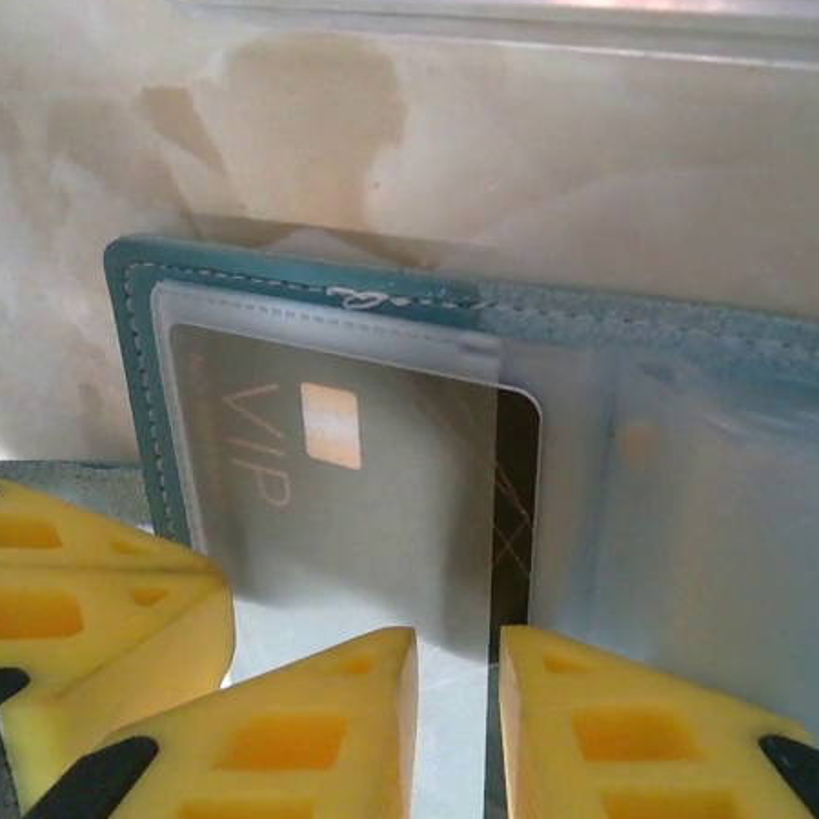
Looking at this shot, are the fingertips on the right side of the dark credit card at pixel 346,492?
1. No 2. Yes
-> 2
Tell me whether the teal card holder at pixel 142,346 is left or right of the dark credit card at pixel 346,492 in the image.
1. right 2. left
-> 2
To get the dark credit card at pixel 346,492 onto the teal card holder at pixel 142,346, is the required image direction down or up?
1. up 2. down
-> 1
